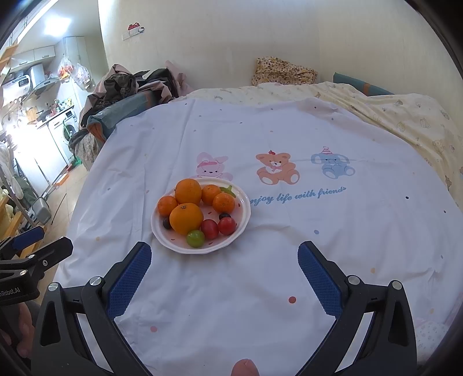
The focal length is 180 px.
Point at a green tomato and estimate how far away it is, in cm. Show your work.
Location: (195, 238)
Opposite edges: (185, 239), (205, 239)
Apparent size = 205 − 185 = 20 px
Physical size ≈ 3.3 cm
Depth = focal length × physical size ÷ apparent size = 180 × 3.3 ÷ 20 = 29.7 cm
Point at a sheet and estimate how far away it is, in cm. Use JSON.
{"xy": [318, 231], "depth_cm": 28.4}
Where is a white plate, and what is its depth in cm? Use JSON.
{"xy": [245, 208], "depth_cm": 34.1}
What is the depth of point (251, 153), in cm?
48.9
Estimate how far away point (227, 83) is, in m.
1.41
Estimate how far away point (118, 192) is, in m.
0.41
